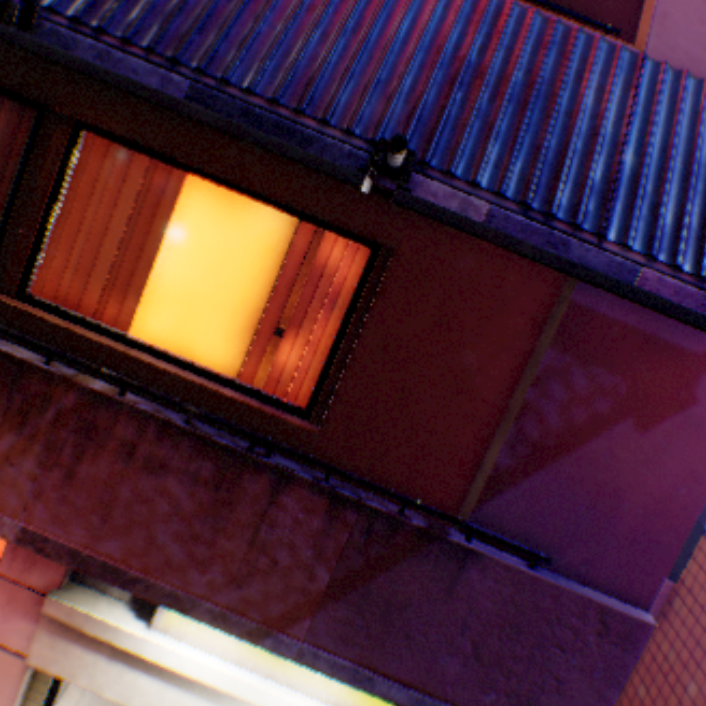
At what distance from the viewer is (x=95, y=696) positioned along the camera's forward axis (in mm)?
9252

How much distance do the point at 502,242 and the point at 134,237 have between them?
12.8 ft

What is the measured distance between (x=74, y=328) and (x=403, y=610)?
3434mm

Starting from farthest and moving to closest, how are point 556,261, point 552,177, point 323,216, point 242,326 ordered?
point 242,326 → point 323,216 → point 552,177 → point 556,261

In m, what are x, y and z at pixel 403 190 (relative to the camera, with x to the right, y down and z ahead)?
(0.22, -0.74, 3.04)

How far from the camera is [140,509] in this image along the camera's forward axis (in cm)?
459

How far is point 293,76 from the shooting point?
420 centimetres

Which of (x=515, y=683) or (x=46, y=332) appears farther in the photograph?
(x=46, y=332)

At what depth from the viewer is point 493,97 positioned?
14.6 ft

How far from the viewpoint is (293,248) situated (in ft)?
19.1

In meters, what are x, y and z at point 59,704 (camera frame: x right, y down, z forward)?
(-3.64, 4.28, 8.91)

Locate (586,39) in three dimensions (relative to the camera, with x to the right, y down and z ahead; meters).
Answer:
(1.67, -2.26, 4.77)

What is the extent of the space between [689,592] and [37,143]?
1030 cm

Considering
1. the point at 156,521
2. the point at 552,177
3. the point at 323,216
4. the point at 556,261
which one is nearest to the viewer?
the point at 556,261

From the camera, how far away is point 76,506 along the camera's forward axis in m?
4.60

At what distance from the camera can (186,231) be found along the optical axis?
241 inches

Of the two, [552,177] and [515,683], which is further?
[515,683]

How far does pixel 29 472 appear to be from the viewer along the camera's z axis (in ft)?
15.0

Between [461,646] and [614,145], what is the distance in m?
3.42

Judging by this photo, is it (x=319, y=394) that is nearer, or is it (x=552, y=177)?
(x=552, y=177)

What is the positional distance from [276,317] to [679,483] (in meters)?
3.31

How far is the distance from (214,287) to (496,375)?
2.62m

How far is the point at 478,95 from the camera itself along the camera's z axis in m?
4.39
